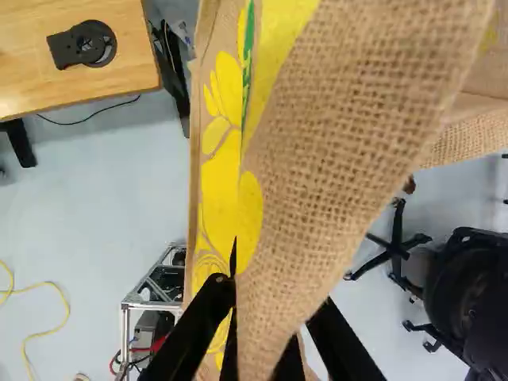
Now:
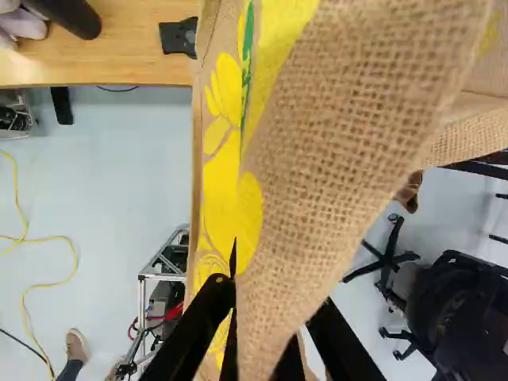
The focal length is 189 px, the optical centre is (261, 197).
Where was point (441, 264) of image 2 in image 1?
[454, 245]
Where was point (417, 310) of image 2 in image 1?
[435, 301]
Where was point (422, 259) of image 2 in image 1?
[434, 240]
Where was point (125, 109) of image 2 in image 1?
[85, 140]
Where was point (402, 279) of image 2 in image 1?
[415, 267]
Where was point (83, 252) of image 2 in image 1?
[73, 294]
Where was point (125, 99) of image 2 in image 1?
[84, 130]
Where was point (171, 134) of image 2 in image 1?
[138, 157]
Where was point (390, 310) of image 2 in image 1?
[411, 301]
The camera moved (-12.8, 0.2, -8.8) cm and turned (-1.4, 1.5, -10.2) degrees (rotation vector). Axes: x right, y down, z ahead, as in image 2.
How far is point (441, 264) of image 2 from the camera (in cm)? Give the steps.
Same point in image 1: (454, 245)
Lens distortion: too large to triangulate
Estimated depth: about 99.0 cm
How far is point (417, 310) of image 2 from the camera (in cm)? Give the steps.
Same point in image 1: (435, 301)
Lens distortion: too large to triangulate
Estimated depth: about 91.8 cm
